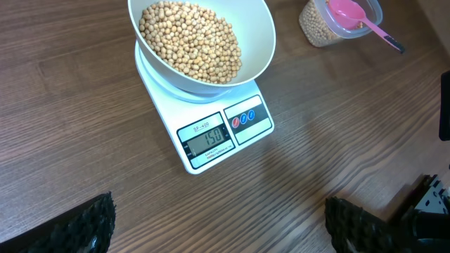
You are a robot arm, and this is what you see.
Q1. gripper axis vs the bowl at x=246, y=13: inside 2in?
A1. nope

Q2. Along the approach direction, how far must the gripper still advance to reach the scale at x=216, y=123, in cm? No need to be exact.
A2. approx. 21cm

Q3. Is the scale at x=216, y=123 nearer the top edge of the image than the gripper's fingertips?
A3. yep

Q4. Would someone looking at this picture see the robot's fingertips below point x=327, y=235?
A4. nope

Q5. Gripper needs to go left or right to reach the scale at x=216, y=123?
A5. left

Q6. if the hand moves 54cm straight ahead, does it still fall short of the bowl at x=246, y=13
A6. nope

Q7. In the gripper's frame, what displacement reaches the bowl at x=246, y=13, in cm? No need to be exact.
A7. right: 3cm, then up: 7cm, then forward: 27cm

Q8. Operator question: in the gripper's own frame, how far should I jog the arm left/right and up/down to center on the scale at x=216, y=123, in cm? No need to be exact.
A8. left: 1cm, then down: 6cm

